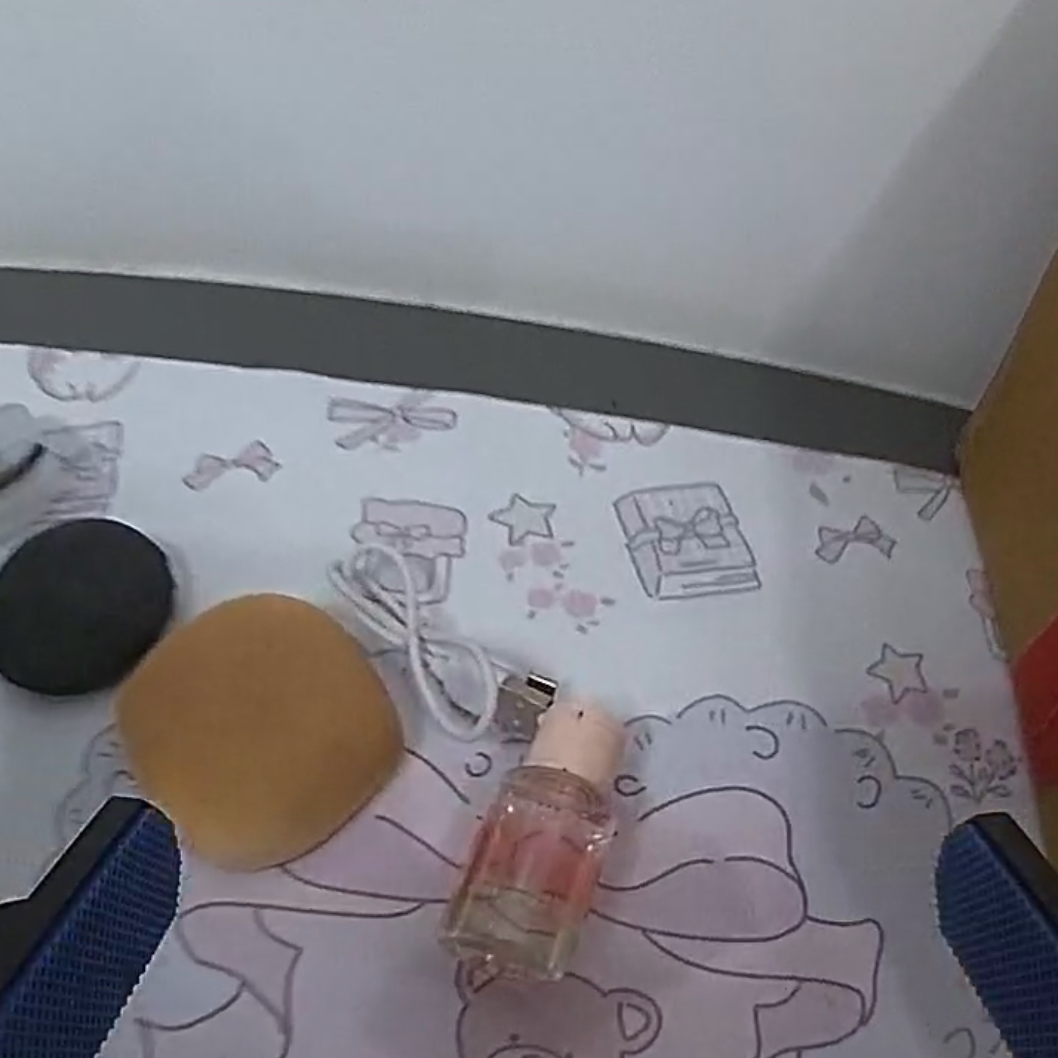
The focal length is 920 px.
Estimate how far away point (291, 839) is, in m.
0.188
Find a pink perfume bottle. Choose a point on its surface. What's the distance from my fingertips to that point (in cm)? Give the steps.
Where the fingertips would meet: pixel (562, 804), depth ~ 12.9 cm
Pink perfume bottle: pixel (537, 861), depth ~ 18.1 cm
Ahead = object depth - fingertip depth = 18.1 - 12.9 = 5.2 cm
Right of the fingertips ~ -0.5 cm
Down from the fingertips ~ 2.7 cm
Total distance = sqrt(ahead**2 + right**2 + down**2) = sqrt(5.2**2 + (-0.5)**2 + 2.7**2) = 5.9 cm
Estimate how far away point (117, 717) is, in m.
0.199
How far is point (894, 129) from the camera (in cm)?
25.5
